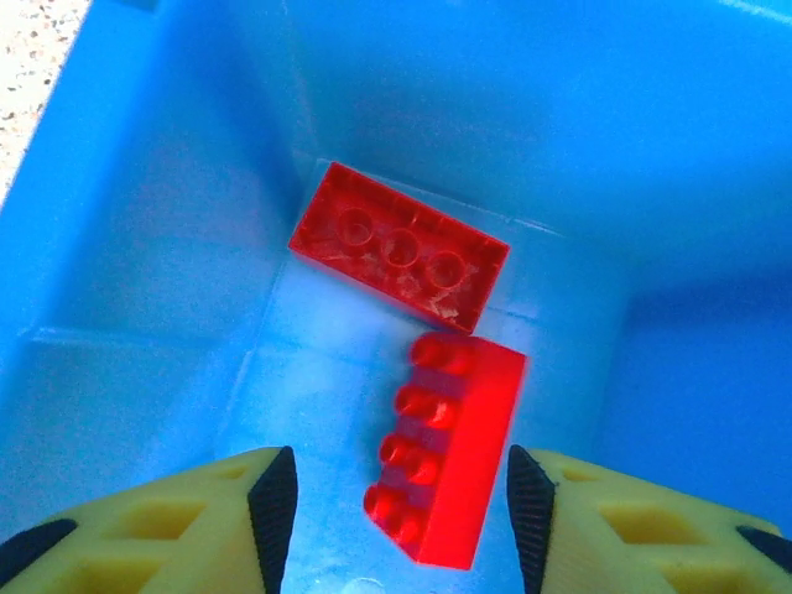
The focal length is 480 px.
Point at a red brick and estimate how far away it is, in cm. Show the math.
Location: (452, 464)
Endpoints: (410, 559), (472, 336)
Span in pixels = sqrt((472 - 410)^2 + (559 - 336)^2) = 231 px
Physical span: about 6.6 cm
Distance from the camera = focal length * physical span / span in pixels = 480 * 6.6 / 231 = 13.7 cm
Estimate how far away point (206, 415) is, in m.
0.145
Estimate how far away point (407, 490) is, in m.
0.143
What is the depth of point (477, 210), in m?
0.174
